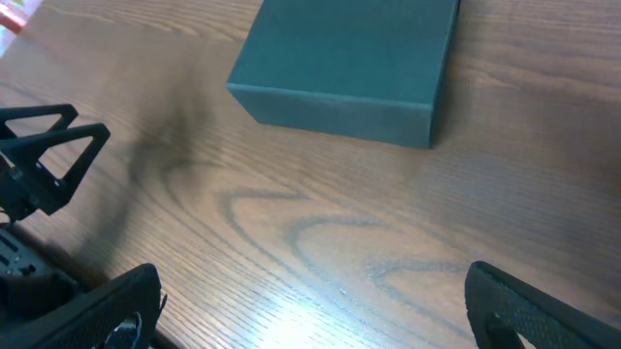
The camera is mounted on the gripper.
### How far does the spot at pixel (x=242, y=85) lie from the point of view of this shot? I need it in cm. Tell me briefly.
About 31.6 centimetres from the camera.

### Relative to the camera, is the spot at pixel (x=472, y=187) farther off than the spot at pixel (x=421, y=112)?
yes

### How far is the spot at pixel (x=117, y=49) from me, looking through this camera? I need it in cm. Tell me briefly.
That's 55.6 centimetres.

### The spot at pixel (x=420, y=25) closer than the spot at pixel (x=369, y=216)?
yes

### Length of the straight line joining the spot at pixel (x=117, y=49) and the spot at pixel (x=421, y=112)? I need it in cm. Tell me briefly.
Somewhere around 55.3 centimetres.

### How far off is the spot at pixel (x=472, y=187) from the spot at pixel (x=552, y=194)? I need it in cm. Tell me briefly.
I get 6.5 centimetres.

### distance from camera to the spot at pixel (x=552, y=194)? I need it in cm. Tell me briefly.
Approximately 27.6 centimetres.

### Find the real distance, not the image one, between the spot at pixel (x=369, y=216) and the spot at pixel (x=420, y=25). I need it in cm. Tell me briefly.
My estimate is 18.3 centimetres.

